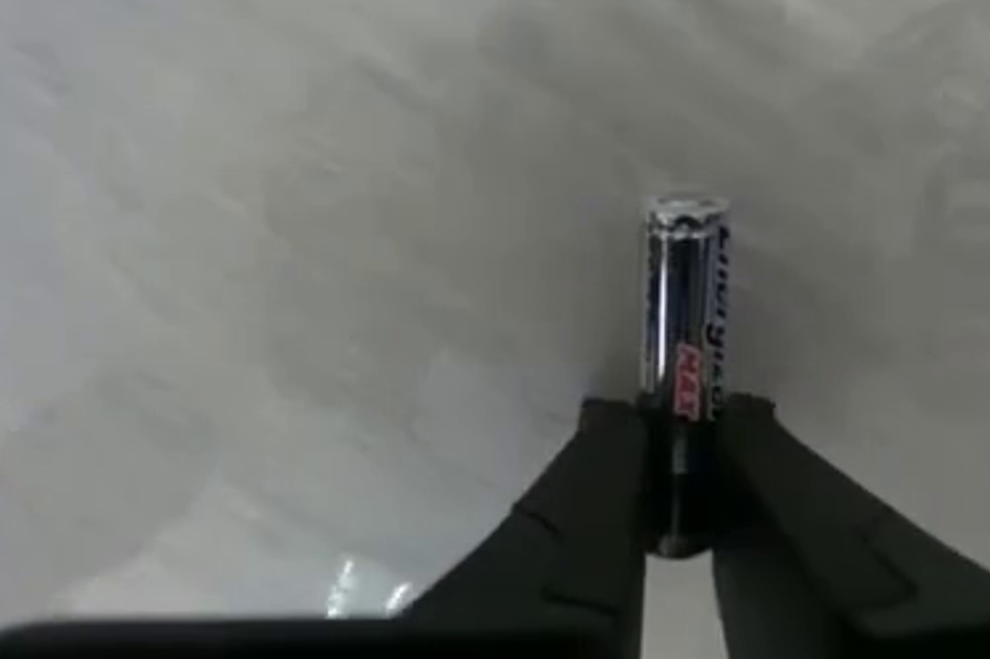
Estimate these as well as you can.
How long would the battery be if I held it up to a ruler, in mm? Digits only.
41
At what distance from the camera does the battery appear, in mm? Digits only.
93
